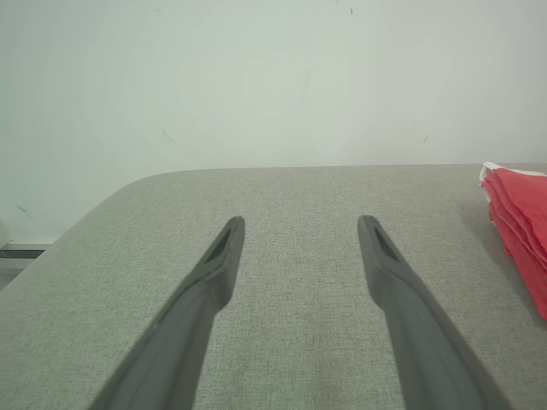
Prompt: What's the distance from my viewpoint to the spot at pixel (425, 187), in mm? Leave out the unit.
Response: 369

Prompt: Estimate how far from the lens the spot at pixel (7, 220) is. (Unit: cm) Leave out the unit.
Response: 79.4

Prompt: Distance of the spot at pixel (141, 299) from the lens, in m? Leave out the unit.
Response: 0.249

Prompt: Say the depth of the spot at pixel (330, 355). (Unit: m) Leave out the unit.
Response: 0.188

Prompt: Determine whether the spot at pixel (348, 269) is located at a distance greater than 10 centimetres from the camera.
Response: yep

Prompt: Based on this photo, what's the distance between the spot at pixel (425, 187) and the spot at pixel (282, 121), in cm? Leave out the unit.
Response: 35.4

